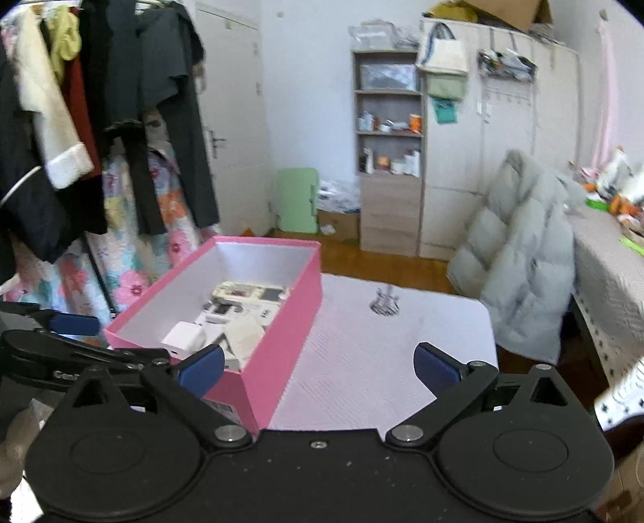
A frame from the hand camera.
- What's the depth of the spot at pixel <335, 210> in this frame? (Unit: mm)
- Its depth is about 2382 millimetres.
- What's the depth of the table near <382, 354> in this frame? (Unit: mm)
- Its depth is about 411 millimetres.
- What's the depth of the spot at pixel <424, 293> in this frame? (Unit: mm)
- Its depth is about 531 millimetres.
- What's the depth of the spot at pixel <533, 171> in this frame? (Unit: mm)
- Its depth is about 690 millimetres.
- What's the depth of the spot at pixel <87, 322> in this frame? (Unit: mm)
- Its depth is about 218 millimetres.
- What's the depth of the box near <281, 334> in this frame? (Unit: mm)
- Its depth is about 340 millimetres.
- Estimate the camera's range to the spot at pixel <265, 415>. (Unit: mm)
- 304 millimetres.
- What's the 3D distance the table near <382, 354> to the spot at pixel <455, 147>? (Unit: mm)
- 1822 millimetres or so.
